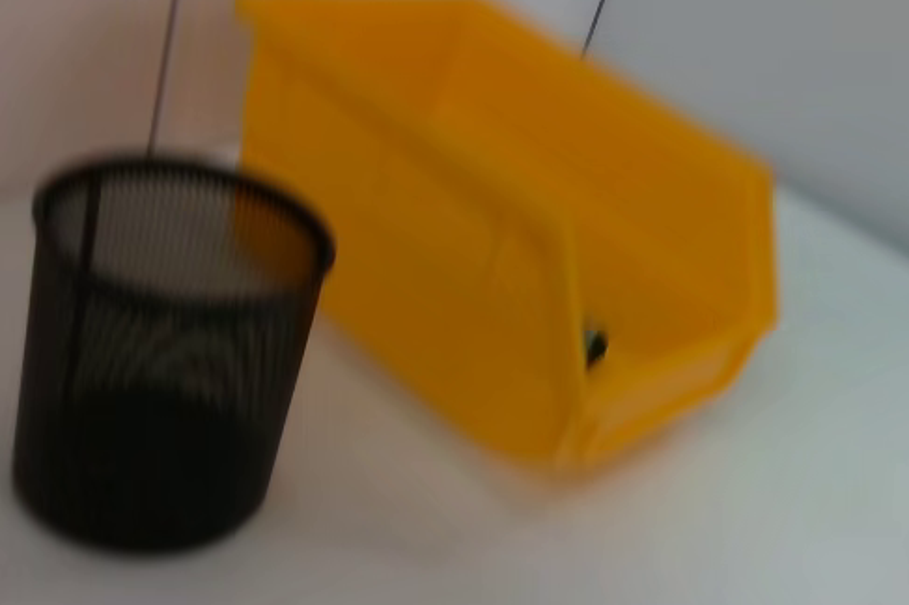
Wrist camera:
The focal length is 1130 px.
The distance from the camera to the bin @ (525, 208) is 0.39 m.
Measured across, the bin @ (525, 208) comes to 0.17 m.
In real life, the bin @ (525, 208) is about 0.24 m long.
